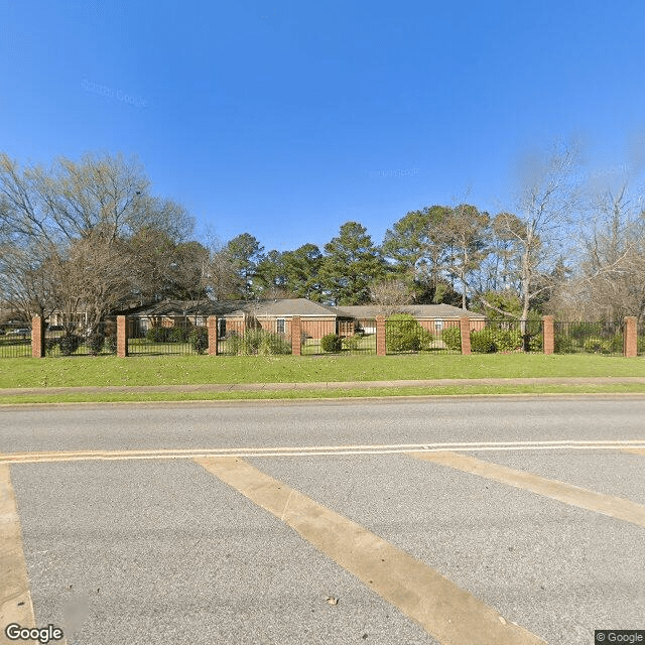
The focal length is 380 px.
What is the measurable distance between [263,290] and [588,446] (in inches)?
2655

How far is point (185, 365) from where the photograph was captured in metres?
15.6

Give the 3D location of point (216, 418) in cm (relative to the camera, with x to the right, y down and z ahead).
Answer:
(-217, 197, 779)

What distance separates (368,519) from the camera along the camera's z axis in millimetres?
3529

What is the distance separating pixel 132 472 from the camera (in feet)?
15.6

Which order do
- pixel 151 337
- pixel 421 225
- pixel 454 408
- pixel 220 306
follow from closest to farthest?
pixel 454 408 → pixel 151 337 → pixel 220 306 → pixel 421 225

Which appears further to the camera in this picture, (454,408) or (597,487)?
(454,408)

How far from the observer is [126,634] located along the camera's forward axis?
7.43ft

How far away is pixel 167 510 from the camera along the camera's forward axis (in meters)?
3.76

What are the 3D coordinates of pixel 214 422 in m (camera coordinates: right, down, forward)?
(-2.11, 1.95, 7.43)

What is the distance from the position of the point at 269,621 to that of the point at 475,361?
52.0 ft

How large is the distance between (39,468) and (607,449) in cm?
775

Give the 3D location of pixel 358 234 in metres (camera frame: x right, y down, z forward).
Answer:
(5.93, -14.62, 63.22)

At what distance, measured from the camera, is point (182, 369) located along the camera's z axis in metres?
14.6

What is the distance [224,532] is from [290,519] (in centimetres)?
60

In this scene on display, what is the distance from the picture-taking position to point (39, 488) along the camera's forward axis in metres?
4.27

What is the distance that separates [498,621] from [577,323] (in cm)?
2290

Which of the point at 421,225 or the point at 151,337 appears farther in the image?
the point at 421,225

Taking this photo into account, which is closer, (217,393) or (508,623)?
(508,623)

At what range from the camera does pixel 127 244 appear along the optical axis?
33.9m

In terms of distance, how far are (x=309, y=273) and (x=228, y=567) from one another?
219 ft

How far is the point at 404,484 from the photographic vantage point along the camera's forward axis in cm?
434

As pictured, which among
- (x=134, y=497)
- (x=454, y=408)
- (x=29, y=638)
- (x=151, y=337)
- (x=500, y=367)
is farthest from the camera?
(x=151, y=337)
